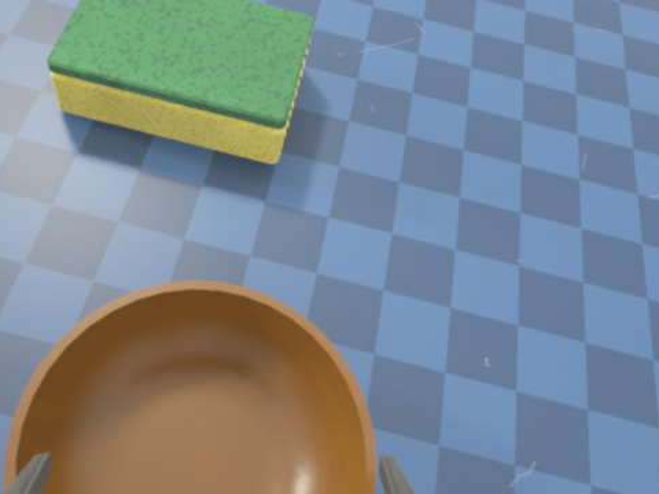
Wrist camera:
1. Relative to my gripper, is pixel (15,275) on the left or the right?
left
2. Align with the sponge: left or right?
left
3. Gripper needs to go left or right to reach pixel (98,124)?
left
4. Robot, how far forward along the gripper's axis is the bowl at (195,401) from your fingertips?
3.9 cm
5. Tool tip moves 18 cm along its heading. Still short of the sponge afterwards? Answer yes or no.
no
